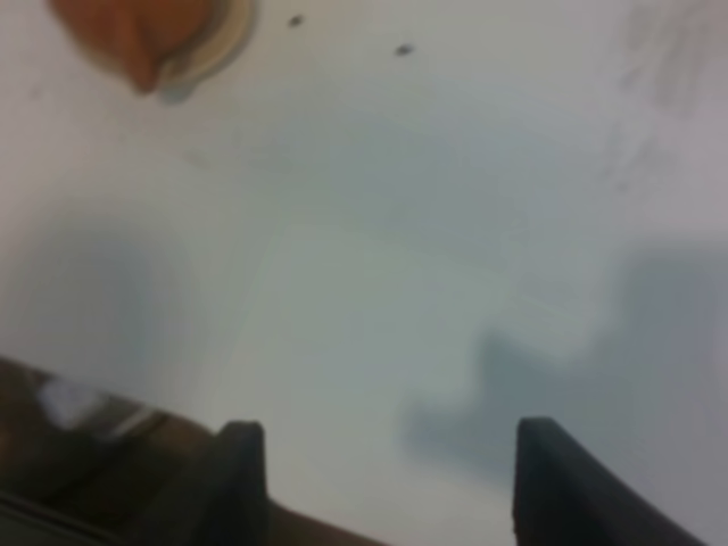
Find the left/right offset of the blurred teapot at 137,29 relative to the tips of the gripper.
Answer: left by 10.8 cm
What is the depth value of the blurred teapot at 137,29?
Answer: approximately 34.7 cm
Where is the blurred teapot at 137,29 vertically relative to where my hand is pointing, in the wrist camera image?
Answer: up by 5.2 cm
